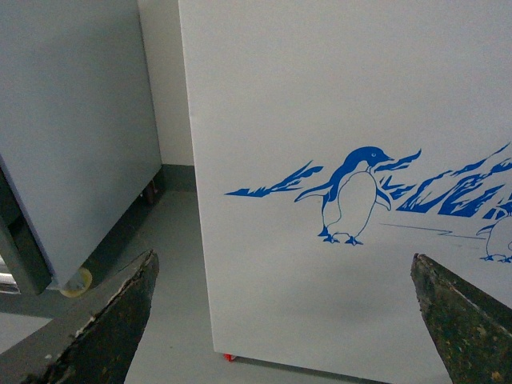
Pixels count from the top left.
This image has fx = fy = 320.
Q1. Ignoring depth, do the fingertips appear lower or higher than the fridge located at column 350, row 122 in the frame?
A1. lower

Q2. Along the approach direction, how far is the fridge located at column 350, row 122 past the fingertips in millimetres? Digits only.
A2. 234

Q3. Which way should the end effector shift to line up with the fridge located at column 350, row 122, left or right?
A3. right

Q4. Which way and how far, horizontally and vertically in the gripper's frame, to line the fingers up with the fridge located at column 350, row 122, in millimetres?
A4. 86 to the right / 25 down

